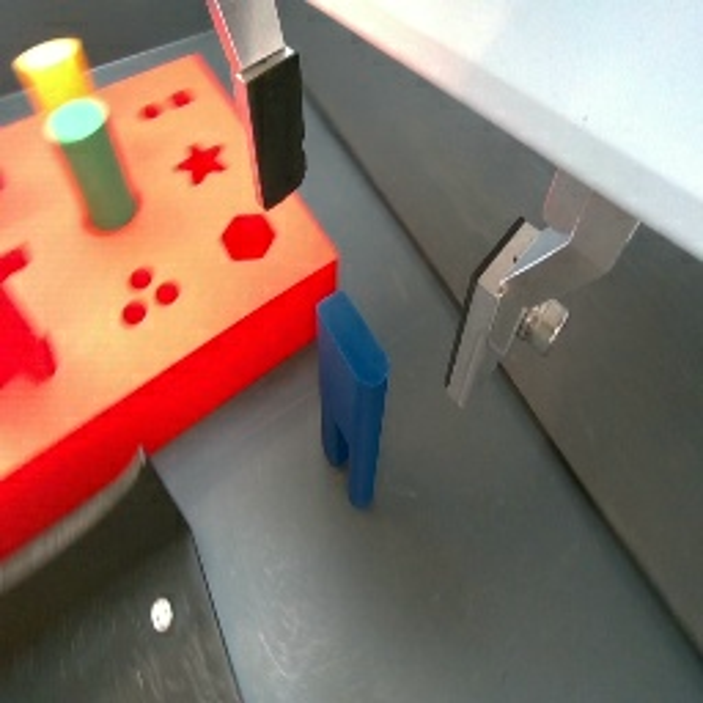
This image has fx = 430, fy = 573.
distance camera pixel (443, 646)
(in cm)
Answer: Somewhere near 21.8 centimeters.
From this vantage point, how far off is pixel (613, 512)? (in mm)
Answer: It's about 238 millimeters away.
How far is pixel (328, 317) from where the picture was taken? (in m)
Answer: I'd estimate 0.182 meters.
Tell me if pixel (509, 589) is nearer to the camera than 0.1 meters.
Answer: nope
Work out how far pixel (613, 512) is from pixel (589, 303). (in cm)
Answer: Somewhere around 9.1 centimeters.
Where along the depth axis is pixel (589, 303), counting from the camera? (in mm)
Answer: Looks like 253 millimeters.
